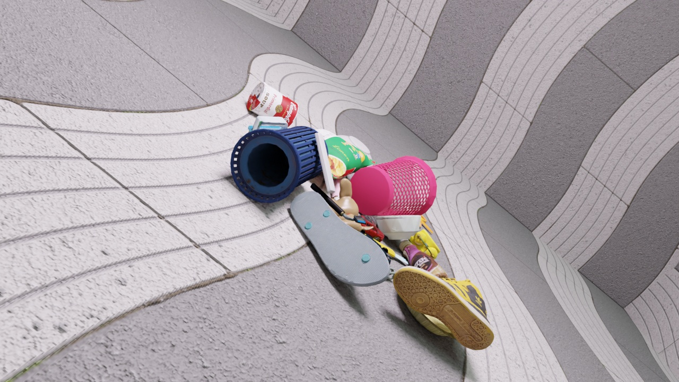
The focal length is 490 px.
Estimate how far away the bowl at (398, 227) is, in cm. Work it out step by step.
Opposite edges: (377, 225), (421, 224)
True size across the view ~ 11.3 cm
Apparent size = sqrt((421 - 377)**2 + (225 - 224)**2) = 44 px
Depth = focal length * true size / apparent size = 490 * 11.3 / 44 = 125.8 cm
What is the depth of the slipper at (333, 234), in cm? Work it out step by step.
Opposite edges: (290, 203), (382, 282)
True size across the view ~ 23.6 cm
Apparent size = sqrt((382 - 290)**2 + (282 - 203)**2) = 121 px
Depth = focal length * true size / apparent size = 490 * 23.6 / 121 = 95.6 cm
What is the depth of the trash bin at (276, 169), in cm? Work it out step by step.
Opposite edges: (230, 164), (320, 164)
True size across the view ~ 19.1 cm
Apparent size = 320 - 230 = 90 px
Depth = focal length * true size / apparent size = 490 * 19.1 / 90 = 104.0 cm
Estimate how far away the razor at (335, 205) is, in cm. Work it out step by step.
Opposite edges: (310, 186), (365, 224)
True size across the view ~ 13.7 cm
Apparent size = sqrt((365 - 310)**2 + (224 - 186)**2) = 67 px
Depth = focal length * true size / apparent size = 490 * 13.7 / 67 = 100.2 cm
